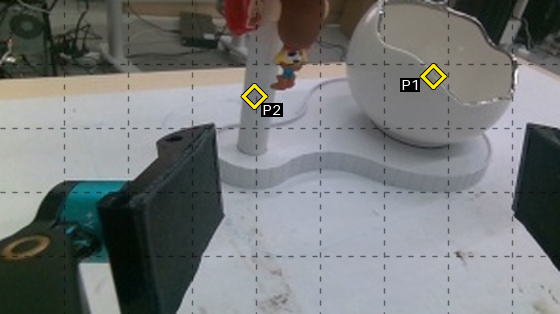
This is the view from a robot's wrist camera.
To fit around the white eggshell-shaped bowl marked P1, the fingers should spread 5 in.
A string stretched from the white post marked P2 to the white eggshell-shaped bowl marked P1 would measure 5 in.
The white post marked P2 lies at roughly 10 in from the camera.
